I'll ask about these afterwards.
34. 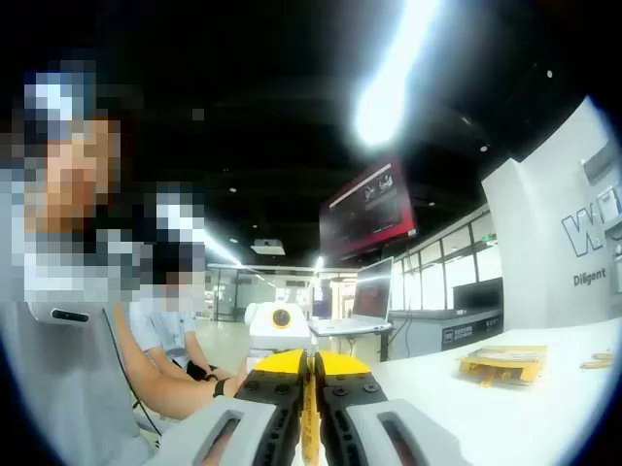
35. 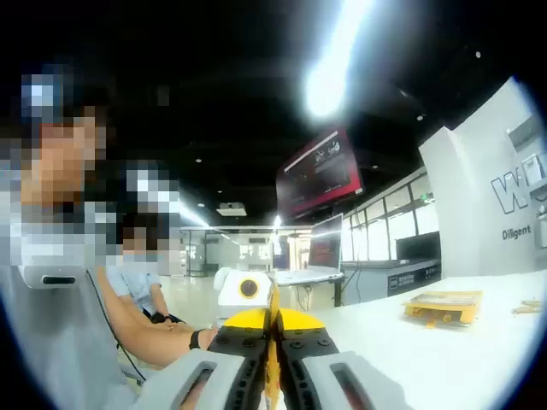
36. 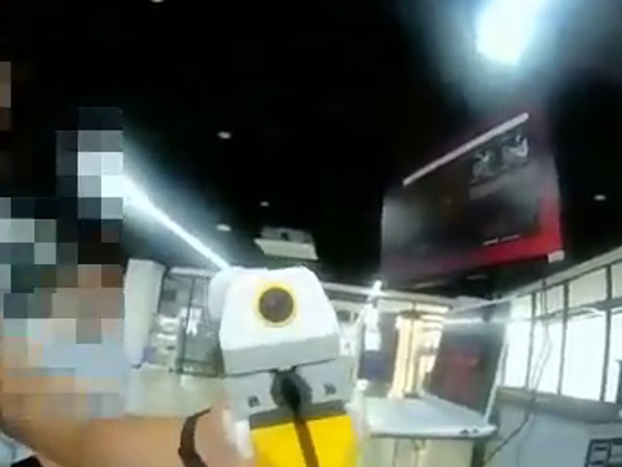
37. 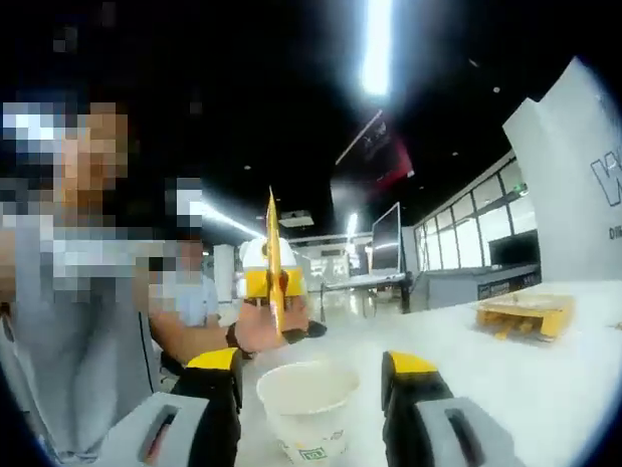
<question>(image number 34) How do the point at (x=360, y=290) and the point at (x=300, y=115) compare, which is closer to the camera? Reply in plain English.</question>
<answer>Of the point at (x=360, y=290) and the point at (x=300, y=115), the one in front from the camera's view is the point at (x=360, y=290).</answer>
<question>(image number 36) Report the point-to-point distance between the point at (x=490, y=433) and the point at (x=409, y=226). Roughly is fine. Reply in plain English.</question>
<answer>In the real scene, the point at (x=490, y=433) and the point at (x=409, y=226) are separated by 2 feet, point to point.</answer>
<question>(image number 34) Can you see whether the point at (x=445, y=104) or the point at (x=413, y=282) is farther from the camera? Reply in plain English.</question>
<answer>Between the point at (x=445, y=104) and the point at (x=413, y=282), the greater distance from the camera belongs to the point at (x=413, y=282).</answer>
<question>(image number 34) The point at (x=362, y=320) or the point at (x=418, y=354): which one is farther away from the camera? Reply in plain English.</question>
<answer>Between the point at (x=362, y=320) and the point at (x=418, y=354), the object deeper in the scene is the point at (x=418, y=354).</answer>
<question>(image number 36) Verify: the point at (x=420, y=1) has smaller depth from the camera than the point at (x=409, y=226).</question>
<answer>no</answer>
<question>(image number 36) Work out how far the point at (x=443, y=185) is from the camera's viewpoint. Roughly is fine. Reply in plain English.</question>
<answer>From the lens, the point at (x=443, y=185) is about 3 feet away.</answer>
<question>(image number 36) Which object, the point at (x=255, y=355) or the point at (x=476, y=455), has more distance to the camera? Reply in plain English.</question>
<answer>Of the pair the point at (x=255, y=355) and the point at (x=476, y=455), the one farther out is the point at (x=476, y=455).</answer>
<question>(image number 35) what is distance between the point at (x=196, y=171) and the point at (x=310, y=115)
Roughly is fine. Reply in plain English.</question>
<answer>The point at (x=196, y=171) and the point at (x=310, y=115) are 7 feet apart.</answer>
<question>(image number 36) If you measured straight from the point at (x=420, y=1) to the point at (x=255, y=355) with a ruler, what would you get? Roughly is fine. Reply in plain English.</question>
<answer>The straight-line distance between the point at (x=420, y=1) and the point at (x=255, y=355) is 7 feet.</answer>
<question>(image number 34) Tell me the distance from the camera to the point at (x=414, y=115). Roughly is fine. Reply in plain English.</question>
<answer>The scene depth at the point at (x=414, y=115) is 5 feet.</answer>
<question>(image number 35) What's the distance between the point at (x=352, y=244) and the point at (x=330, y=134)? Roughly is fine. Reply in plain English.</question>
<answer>As the crow flies, the point at (x=352, y=244) to the point at (x=330, y=134) is 16 feet.</answer>
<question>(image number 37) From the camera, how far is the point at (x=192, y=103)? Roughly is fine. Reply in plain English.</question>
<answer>The point at (x=192, y=103) is at a depth of 6 feet.</answer>
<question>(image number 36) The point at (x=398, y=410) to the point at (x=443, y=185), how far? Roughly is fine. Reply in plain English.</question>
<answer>Between the point at (x=398, y=410) and the point at (x=443, y=185), the distance is 2 feet.</answer>
